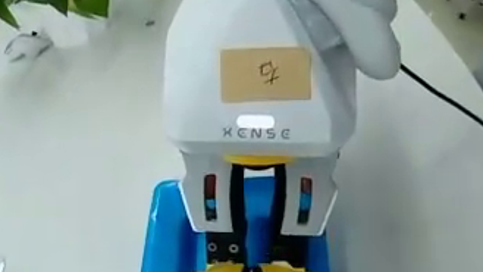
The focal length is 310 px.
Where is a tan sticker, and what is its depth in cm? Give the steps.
Location: (254, 72)
Endpoints: (222, 76), (310, 73)
Size in the image = √((310 - 222)² + (76 - 73)²) = 88 px
True size ≈ 2.5 cm
Distance = focal length · true size / size in the image = 310 · 2.5 / 88 = 8.8 cm
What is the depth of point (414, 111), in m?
0.313
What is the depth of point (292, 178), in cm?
15.6
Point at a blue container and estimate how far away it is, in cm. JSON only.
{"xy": [173, 255], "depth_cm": 22.1}
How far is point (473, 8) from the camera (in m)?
1.818
